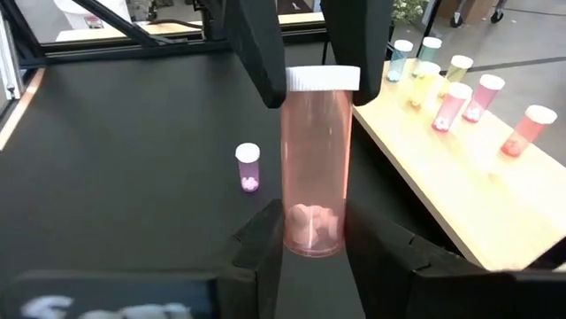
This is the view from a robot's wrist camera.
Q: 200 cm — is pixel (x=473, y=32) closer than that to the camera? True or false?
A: False.
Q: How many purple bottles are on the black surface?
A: Just one
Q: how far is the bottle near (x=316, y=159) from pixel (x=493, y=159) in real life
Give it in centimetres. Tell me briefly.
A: Around 36.3 cm, point to point.
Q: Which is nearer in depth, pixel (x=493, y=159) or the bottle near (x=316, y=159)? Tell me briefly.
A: The bottle near (x=316, y=159), I think.
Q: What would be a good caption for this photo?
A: A black gripper holds a translucent reddish bottle above a dark surface, with more colourful bottles on a wooden board nearby.
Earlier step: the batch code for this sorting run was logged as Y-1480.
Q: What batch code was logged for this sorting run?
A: The logged batch code was Y-1480.
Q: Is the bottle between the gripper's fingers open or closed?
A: It is closed with a white cap.
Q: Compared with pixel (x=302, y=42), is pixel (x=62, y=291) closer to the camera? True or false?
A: True.
